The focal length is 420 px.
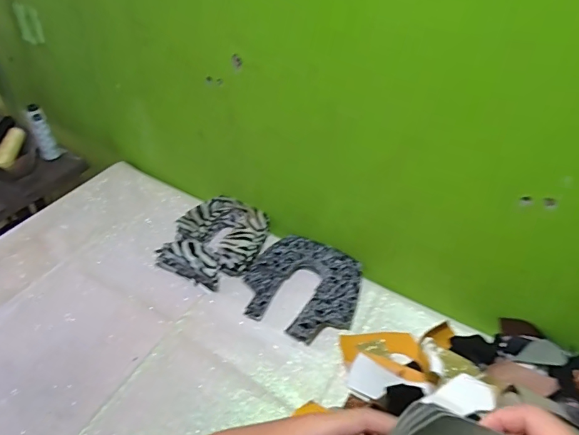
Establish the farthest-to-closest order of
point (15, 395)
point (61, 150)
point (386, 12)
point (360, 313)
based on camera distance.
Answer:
point (61, 150) > point (360, 313) > point (15, 395) > point (386, 12)

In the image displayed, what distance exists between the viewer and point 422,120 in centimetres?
58.9

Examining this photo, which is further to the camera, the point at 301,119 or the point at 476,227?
the point at 301,119

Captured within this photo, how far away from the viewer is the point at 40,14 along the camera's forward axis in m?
0.909

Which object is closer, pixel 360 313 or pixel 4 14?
pixel 360 313

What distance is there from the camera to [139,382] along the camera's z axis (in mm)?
622

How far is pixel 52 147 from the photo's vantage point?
3.323 feet

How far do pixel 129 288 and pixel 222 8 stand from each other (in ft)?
1.608

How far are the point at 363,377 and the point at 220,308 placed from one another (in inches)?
10.25

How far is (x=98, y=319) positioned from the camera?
68.4 centimetres

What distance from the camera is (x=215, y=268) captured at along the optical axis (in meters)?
0.742

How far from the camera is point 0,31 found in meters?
1.054

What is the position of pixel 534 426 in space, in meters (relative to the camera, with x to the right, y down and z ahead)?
(0.137, 0.117, 0.249)

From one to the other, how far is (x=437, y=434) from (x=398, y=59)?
44.3cm

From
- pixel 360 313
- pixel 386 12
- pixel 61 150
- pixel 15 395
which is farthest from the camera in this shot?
pixel 61 150

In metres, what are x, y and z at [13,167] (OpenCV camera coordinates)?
(-0.666, -0.122, 0.972)

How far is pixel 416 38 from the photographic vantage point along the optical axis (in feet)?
1.735

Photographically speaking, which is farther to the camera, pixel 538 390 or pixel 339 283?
pixel 339 283

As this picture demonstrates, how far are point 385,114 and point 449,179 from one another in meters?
0.130

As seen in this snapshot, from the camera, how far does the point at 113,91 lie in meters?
0.912

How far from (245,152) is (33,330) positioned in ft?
1.561

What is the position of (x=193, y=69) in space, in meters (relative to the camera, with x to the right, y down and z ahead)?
(-0.169, -0.258, 0.727)

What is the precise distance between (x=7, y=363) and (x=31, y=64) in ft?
2.456
